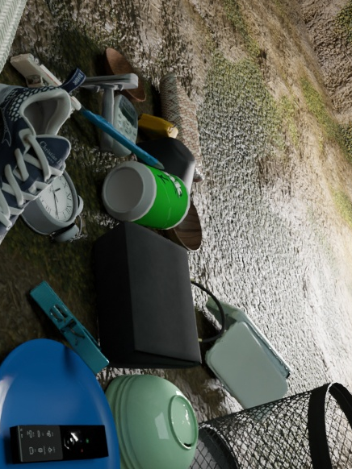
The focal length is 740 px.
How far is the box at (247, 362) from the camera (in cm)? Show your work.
Edge pixels: (222, 306), (287, 388)
True size parallel to the image plane ≈ 17.8 cm
Apparent size = sqrt((287 - 222)^2 + (388 - 306)^2) = 105 px
Depth = focal length * true size / apparent size = 740 * 17.8 / 105 = 125.4 cm
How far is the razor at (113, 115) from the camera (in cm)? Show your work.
Edge pixels: (119, 74), (119, 157)
True size parallel to the image plane ≈ 12.5 cm
Apparent size = 157 - 74 = 83 px
Depth = focal length * true size / apparent size = 740 * 12.5 / 83 = 111.4 cm
